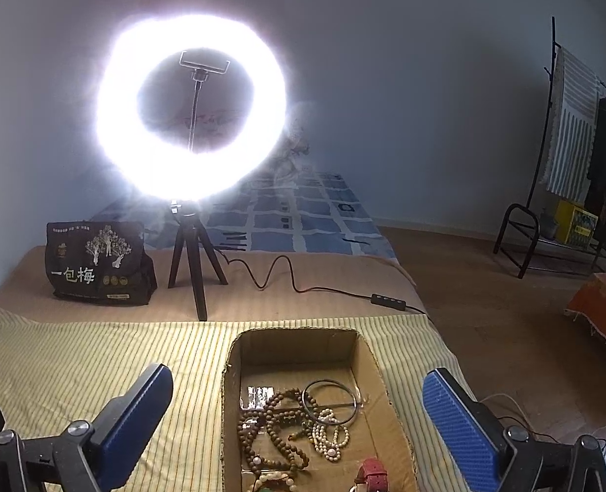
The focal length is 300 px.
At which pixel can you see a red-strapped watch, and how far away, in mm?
(372, 487), 196 mm

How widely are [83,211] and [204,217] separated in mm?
459

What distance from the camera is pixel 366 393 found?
33.7 centimetres

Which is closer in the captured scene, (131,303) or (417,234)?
(131,303)

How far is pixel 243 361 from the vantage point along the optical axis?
0.38 m

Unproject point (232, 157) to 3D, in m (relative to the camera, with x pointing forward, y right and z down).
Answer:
(0.423, -0.102, -0.131)

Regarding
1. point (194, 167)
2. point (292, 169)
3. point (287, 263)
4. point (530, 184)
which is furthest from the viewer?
point (530, 184)

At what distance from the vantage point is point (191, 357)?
0.39 meters

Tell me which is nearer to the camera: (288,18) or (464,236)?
(288,18)

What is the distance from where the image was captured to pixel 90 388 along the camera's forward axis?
0.31 m

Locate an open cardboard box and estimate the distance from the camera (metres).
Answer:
(239, 433), 0.278 metres

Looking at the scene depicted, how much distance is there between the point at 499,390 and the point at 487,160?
59.59 inches

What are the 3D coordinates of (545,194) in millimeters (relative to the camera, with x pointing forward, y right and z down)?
(1484, 1572, -385)

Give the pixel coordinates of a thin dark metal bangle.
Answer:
[331,401]

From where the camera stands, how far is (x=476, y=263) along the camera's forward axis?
5.080 feet

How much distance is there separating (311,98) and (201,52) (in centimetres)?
131.7

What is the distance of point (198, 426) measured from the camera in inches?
11.62

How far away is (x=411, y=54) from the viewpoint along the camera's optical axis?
1400 mm

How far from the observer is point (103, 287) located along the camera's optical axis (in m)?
0.46

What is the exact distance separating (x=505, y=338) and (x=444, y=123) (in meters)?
1.26
